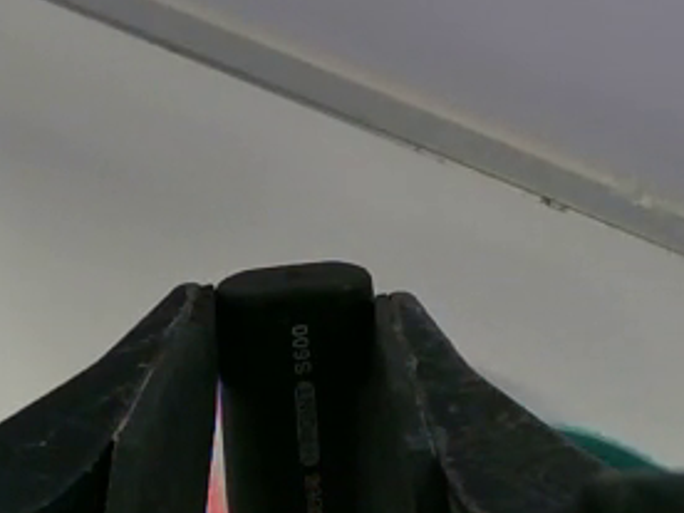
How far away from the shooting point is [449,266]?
446 millimetres

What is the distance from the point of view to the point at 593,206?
1.615ft

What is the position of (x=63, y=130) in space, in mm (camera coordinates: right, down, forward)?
(-127, -58, 439)

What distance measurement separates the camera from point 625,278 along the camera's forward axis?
0.466m

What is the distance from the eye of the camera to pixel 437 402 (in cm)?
9.7

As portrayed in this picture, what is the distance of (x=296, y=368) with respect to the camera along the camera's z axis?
0.139 metres

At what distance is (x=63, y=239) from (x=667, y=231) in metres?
0.296

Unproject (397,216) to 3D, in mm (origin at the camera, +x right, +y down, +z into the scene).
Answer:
(26, -19, 454)

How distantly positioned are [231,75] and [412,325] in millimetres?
370

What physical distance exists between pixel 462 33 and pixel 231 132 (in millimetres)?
121

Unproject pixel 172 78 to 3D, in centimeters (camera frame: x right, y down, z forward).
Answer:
(-8.2, -8.7, 46.7)

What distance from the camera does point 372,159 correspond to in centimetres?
46.7

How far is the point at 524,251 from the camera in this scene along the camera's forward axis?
460 millimetres

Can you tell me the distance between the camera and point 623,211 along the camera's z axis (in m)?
0.495

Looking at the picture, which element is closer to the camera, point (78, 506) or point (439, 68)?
point (78, 506)

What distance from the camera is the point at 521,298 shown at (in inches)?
17.55

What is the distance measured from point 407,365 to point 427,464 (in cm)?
2.7

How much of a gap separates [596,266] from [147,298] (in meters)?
0.211

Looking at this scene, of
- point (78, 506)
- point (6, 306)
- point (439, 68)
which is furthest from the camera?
point (439, 68)

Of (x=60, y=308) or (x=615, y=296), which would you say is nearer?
(x=60, y=308)

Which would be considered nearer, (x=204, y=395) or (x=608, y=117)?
(x=204, y=395)

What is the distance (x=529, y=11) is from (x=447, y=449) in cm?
38.8

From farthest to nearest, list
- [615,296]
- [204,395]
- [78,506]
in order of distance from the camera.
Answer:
[615,296], [204,395], [78,506]
